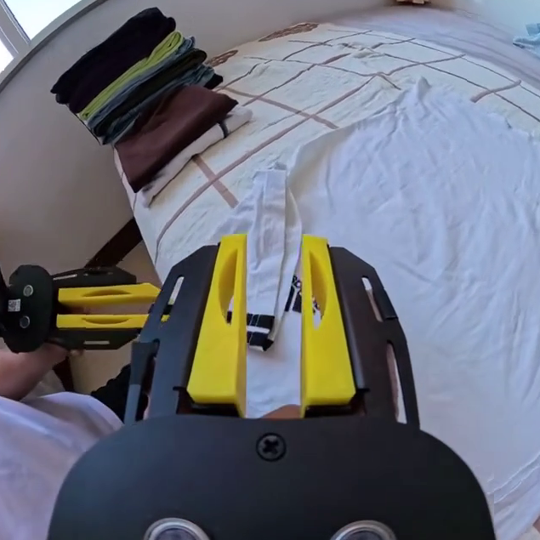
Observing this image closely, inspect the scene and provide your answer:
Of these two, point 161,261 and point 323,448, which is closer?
point 323,448

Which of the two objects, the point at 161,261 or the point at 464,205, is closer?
the point at 464,205

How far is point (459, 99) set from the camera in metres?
0.269

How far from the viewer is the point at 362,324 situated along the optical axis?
0.248 ft

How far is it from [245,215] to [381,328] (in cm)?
21.2

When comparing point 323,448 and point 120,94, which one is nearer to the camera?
point 323,448

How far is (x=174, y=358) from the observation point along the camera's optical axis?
0.067 m

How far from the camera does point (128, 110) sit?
452 mm

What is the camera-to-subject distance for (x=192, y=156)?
361 millimetres

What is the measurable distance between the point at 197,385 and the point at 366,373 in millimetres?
49

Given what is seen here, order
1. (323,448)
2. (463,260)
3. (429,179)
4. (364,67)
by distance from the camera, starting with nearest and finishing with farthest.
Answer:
(323,448), (463,260), (429,179), (364,67)

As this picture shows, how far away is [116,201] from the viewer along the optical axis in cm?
102.1

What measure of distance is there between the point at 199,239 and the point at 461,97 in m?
0.503

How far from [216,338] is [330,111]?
38.5 centimetres

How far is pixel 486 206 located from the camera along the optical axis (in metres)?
0.184

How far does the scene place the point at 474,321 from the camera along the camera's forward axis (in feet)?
0.486

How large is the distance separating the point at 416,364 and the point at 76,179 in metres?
1.294

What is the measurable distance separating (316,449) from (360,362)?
3.0cm

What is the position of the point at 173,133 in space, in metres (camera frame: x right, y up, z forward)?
(-0.160, 0.225, 0.340)

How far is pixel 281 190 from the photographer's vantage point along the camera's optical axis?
0.257 meters

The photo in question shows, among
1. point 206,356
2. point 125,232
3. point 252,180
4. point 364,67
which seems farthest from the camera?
point 125,232

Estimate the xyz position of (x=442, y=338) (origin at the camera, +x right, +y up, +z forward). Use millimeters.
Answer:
(135, -53, 153)

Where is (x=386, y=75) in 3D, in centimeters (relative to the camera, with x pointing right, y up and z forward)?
(22.8, 38.7, 34.5)
